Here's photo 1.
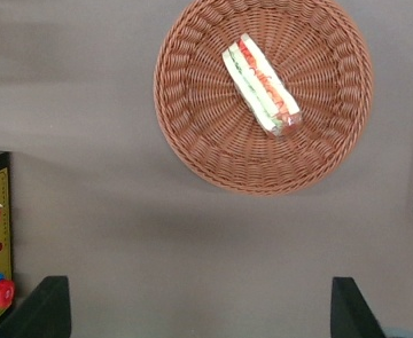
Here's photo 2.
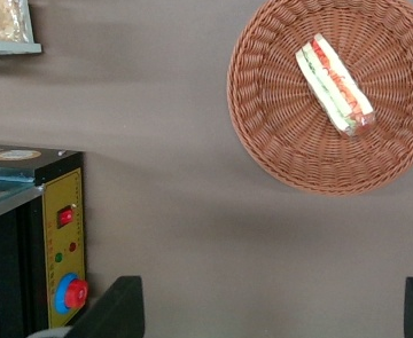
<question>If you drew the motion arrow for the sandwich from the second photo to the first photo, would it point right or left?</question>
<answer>Left</answer>
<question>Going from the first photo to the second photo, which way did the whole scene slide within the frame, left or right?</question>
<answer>Right</answer>
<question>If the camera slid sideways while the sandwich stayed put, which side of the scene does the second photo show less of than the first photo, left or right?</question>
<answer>Right</answer>
